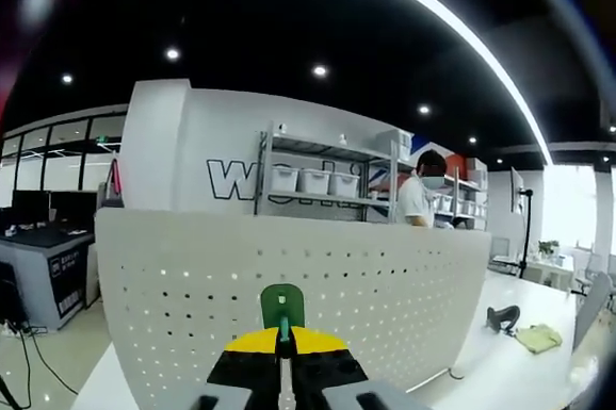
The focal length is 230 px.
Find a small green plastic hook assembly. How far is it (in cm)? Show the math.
Position in the image: (284, 309)
Endpoints: (262, 314), (304, 311)
Size in pixels = √((304 - 262)² + (314 - 311)²) = 42 px
True size ≈ 2.4 cm
Depth = focal length · true size / size in pixels = 230 · 2.4 / 42 = 13.1 cm
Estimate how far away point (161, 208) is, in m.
2.158
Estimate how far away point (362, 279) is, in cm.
26.5
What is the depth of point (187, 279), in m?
0.218
